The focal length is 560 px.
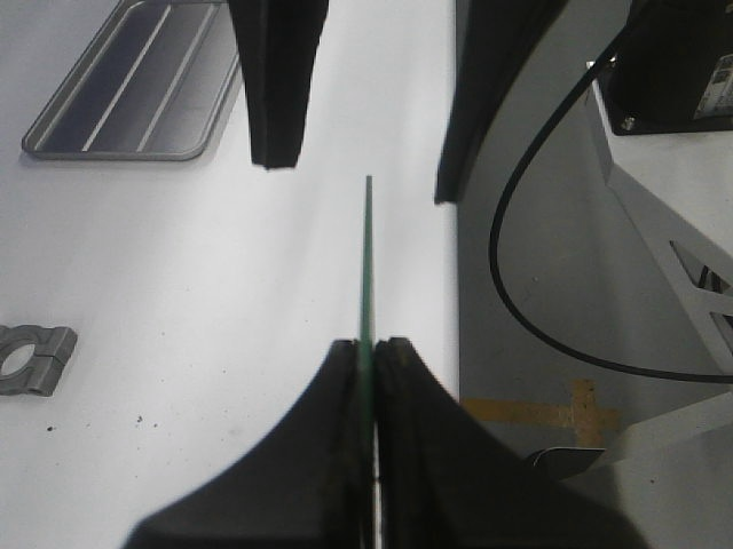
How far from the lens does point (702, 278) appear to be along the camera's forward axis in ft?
1.35

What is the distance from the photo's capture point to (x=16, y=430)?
0.977 feet

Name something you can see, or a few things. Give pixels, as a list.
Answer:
- board (367,253)

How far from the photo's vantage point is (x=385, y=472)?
93 millimetres

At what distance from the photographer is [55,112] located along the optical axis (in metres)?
0.46

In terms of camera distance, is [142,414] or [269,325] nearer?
[142,414]

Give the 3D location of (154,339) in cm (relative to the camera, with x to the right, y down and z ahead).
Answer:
(-12.3, 5.2, 32.6)

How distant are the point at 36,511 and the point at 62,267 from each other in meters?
0.15

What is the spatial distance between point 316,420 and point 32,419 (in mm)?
284

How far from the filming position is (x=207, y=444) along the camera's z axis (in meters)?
0.28

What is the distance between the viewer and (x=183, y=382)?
306 millimetres

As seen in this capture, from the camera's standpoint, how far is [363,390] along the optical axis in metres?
0.10

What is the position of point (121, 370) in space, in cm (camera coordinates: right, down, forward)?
(-13.7, 6.7, 31.5)

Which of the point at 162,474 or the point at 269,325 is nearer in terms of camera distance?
the point at 162,474

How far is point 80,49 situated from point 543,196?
1186 millimetres

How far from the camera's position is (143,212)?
1.282 ft

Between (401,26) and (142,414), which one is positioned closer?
(142,414)

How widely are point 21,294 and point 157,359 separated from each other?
111mm
